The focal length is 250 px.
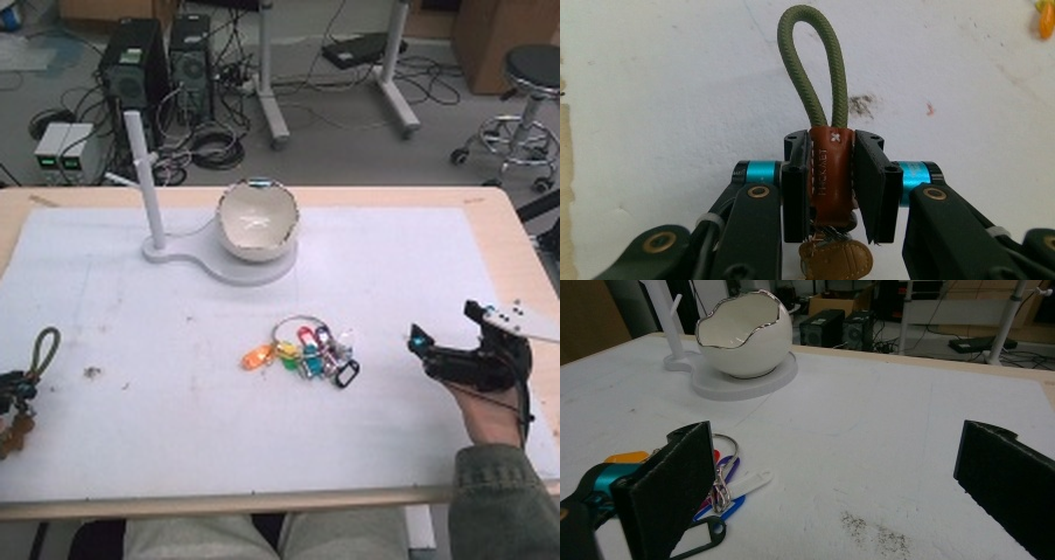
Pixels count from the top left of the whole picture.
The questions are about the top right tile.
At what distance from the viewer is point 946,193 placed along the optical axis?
71 millimetres

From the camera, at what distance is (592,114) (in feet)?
0.519

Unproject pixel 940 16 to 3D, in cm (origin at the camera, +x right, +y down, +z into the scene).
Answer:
(12.8, -11.9, 24.3)

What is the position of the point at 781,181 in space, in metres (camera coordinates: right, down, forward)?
(-0.008, 0.013, 0.078)

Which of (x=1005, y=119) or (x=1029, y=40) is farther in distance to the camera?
(x=1029, y=40)

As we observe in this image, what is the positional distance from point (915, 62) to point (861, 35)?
0.051m

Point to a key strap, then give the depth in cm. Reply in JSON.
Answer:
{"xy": [830, 169], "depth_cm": 9.6}

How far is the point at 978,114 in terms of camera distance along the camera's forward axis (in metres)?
0.196

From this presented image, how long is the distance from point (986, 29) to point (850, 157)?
0.240 m

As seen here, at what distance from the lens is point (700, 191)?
0.146 meters

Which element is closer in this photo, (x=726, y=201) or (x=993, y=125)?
(x=726, y=201)

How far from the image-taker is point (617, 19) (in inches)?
7.60

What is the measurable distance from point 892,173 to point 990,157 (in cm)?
15.1

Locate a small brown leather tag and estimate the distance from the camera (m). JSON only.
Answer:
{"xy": [836, 262], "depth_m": 0.092}

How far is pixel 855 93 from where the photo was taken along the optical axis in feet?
0.623

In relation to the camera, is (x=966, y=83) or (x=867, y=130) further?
(x=966, y=83)

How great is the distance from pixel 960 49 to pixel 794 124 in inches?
6.72

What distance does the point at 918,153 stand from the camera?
0.574 ft

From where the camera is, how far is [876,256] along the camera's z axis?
0.141 meters
